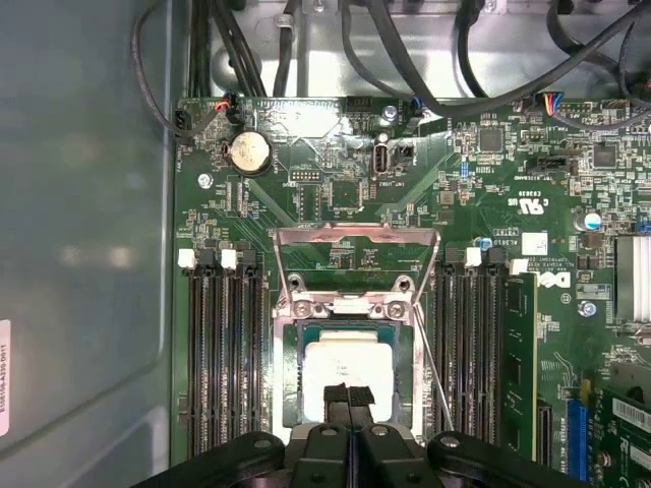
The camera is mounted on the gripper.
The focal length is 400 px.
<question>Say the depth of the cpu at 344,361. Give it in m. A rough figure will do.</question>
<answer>0.20 m</answer>
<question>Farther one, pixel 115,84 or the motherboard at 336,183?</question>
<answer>the motherboard at 336,183</answer>
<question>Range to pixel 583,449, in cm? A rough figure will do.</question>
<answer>19 cm</answer>
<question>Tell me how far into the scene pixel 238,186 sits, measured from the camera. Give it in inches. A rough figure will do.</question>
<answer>8 in</answer>
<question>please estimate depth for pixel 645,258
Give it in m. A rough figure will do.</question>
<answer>0.20 m</answer>
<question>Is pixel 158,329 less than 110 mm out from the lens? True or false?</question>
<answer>false</answer>
